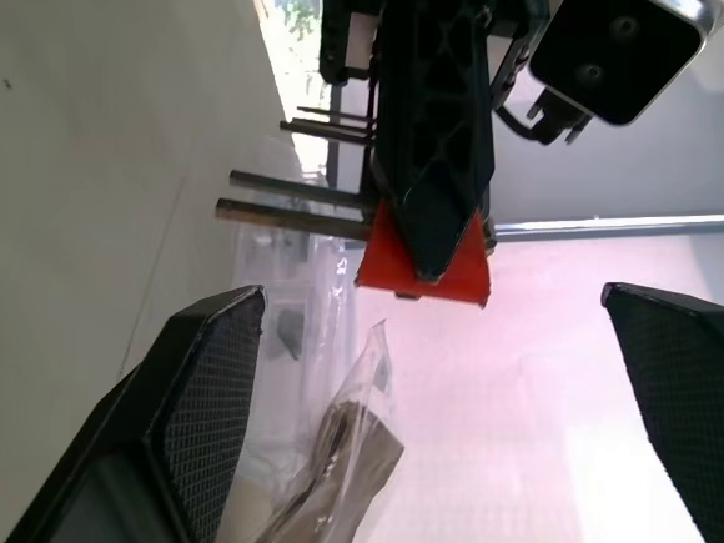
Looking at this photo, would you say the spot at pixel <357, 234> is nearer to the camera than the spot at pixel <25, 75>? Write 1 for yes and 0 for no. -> 1
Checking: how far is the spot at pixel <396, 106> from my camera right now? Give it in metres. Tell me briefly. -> Looks like 0.104 m.
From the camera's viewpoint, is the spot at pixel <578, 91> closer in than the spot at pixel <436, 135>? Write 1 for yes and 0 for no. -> 0
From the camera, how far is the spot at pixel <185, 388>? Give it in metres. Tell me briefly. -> Around 0.064 m.
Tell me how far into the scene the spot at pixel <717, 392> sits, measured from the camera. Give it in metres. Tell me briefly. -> The camera is 0.070 m from the spot at pixel <717, 392>.
